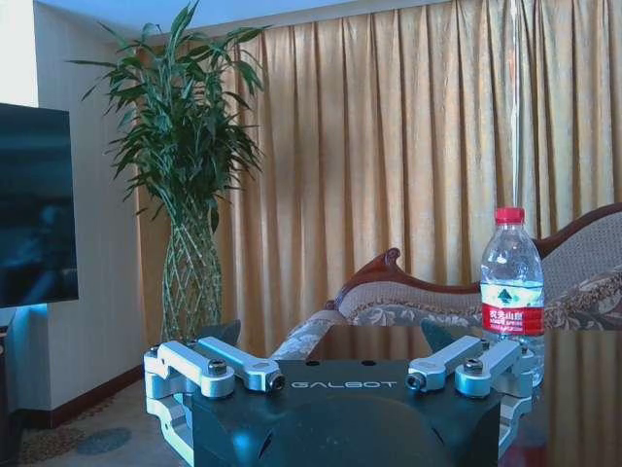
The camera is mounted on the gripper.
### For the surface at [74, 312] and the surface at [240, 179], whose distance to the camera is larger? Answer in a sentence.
That's the surface at [240, 179].

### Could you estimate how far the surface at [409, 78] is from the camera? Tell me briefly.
Looks like 2.33 m.

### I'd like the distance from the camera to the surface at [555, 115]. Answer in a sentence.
The surface at [555, 115] sits about 2.18 m away.

